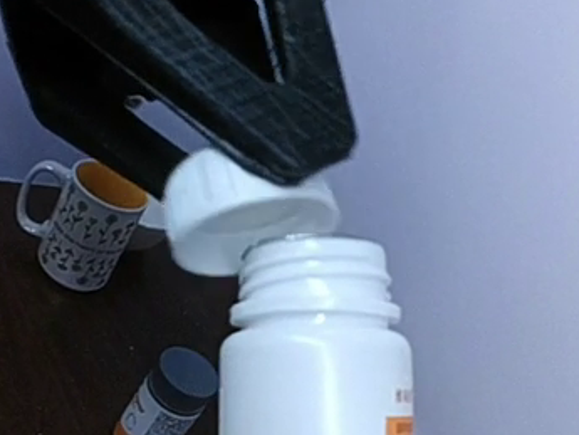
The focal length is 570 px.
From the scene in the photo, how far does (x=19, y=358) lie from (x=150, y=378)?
14.3cm

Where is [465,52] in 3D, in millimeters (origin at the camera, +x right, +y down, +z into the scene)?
(231, -216, 704)

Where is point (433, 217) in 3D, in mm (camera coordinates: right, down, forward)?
(186, 0, 718)

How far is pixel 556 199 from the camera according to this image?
2.042 feet

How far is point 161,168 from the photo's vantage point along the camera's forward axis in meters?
0.12

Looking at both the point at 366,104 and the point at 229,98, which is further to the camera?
the point at 366,104

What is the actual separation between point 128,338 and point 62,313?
0.244ft

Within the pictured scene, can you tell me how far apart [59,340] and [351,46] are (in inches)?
22.52

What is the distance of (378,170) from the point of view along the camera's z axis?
0.77 metres

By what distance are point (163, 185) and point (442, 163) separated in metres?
0.64

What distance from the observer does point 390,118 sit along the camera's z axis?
2.515 ft

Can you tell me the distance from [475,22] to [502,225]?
0.27 m

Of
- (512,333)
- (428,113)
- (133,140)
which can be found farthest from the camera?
(428,113)

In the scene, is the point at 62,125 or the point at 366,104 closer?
the point at 62,125

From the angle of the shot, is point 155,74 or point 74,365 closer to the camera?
point 155,74

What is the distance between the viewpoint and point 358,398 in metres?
0.08

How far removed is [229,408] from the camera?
87 mm

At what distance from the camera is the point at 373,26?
79.2cm

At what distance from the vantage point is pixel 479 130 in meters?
0.69

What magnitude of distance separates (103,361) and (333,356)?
0.50 metres

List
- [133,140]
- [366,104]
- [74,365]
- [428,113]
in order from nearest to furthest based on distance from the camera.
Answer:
1. [133,140]
2. [74,365]
3. [428,113]
4. [366,104]

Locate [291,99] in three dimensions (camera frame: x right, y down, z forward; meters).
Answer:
(0.000, -0.019, 0.090)

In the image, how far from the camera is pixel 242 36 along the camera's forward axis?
0.14 meters
